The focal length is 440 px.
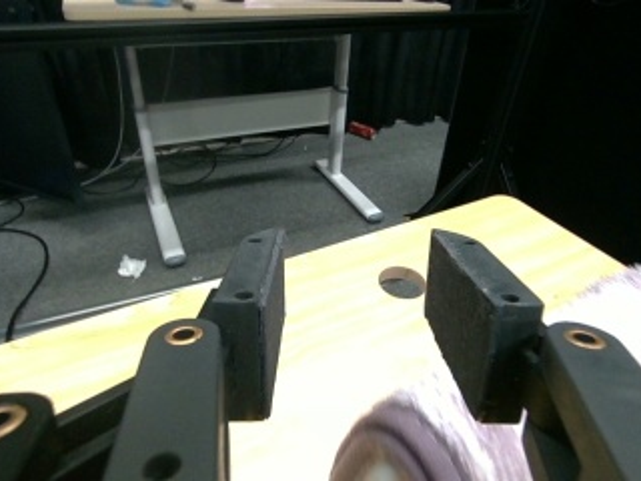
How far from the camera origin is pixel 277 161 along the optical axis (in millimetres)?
2001

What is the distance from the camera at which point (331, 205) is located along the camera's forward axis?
1727 mm

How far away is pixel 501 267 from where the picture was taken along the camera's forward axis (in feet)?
0.28

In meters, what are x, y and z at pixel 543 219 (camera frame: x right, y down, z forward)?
(0.292, -0.028, 0.570)

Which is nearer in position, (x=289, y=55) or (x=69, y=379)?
(x=69, y=379)

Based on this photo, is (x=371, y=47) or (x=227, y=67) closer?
(x=227, y=67)

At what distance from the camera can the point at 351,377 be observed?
1.178 ft

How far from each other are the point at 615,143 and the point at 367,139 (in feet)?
4.35

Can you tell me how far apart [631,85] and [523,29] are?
33.8cm

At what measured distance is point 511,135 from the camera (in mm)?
1385

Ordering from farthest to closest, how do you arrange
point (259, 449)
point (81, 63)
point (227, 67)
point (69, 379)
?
point (227, 67), point (81, 63), point (69, 379), point (259, 449)

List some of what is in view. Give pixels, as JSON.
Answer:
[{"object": "fabric", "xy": [633, 323]}]

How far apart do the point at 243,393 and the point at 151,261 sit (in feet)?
4.63

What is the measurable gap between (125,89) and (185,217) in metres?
0.56

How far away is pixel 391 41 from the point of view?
7.074ft

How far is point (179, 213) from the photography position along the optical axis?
63.78 inches

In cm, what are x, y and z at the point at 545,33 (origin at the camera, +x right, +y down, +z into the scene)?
(63.1, -58.2, 121.9)

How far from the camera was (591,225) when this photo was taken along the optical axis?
3.930 ft
